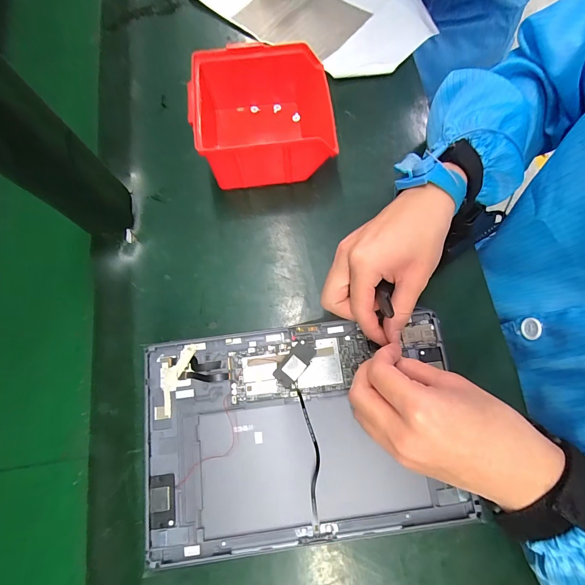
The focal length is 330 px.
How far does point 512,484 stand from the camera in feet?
0.601

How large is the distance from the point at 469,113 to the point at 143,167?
33.4cm

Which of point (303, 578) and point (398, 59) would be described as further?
point (398, 59)

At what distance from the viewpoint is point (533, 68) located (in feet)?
0.914

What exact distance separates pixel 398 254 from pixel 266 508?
0.723 feet

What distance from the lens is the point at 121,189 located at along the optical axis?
339 millimetres

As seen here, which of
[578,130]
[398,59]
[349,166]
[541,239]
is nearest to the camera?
[578,130]

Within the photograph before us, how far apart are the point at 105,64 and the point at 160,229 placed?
8.69 inches

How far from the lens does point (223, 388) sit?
27.7 cm

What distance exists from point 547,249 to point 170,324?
1.180 feet

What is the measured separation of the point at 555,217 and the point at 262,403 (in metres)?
0.299

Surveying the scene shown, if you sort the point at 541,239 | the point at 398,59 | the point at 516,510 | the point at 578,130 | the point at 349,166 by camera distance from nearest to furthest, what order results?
1. the point at 516,510
2. the point at 578,130
3. the point at 541,239
4. the point at 349,166
5. the point at 398,59

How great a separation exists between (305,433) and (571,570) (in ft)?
0.583

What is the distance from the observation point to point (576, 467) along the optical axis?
0.596ft

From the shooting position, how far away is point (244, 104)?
391mm

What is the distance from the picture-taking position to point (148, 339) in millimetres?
315

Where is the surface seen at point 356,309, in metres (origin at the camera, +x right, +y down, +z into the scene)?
(0.051, 0.014, 0.254)

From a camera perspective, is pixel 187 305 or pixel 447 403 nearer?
pixel 447 403

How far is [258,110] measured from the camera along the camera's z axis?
0.396 metres

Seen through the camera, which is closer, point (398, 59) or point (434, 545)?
point (434, 545)

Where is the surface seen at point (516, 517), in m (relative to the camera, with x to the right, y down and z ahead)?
(0.135, 0.136, 0.185)

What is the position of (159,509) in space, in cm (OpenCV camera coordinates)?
(-10.2, 16.8, 25.2)

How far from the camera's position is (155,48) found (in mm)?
426
